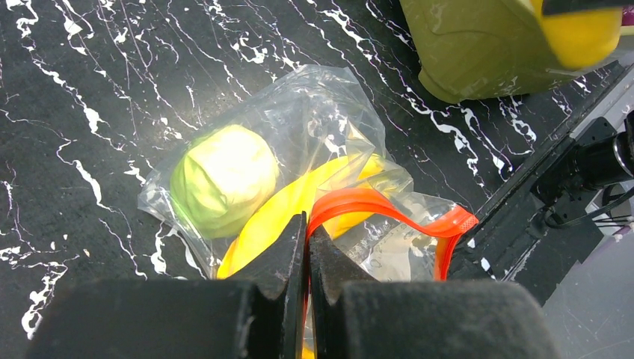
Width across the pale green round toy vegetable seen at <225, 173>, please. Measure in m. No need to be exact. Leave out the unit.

0.09

